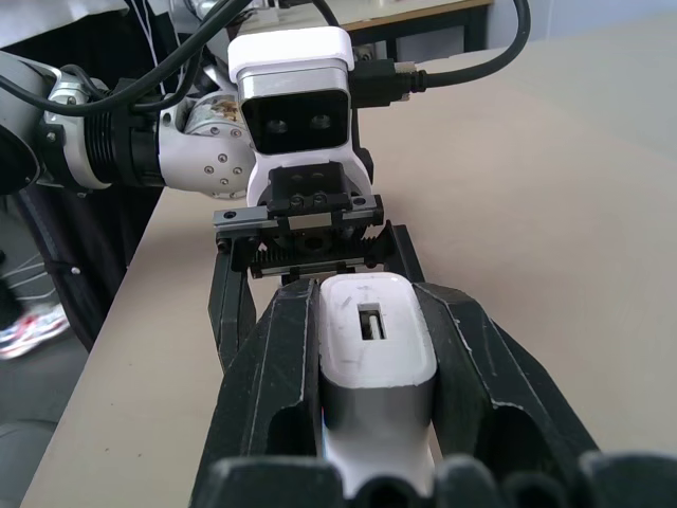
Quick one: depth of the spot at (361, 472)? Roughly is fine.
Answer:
8 centimeters or so.
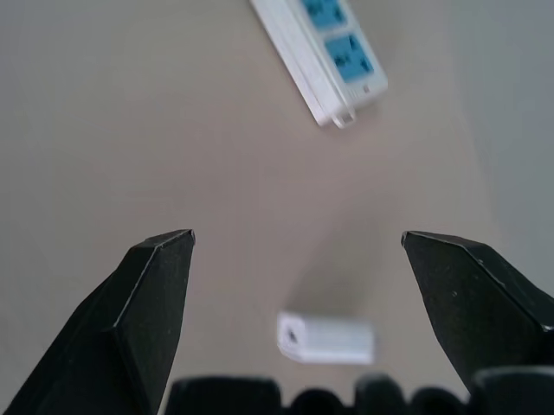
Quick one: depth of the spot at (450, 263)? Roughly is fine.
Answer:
8 centimeters or so.
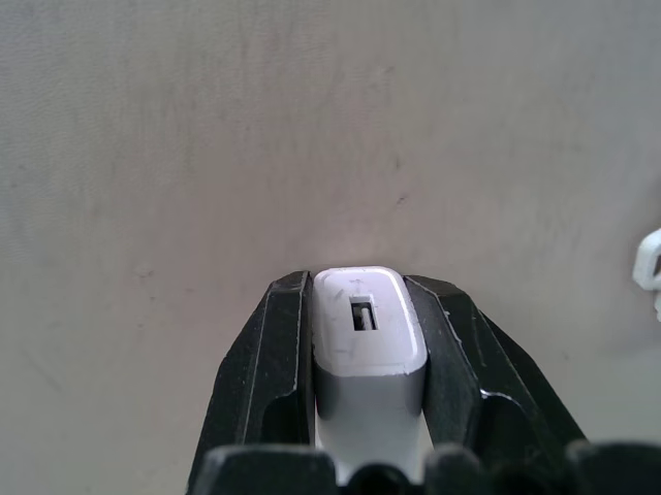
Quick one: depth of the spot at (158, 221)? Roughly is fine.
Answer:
10 centimeters or so.
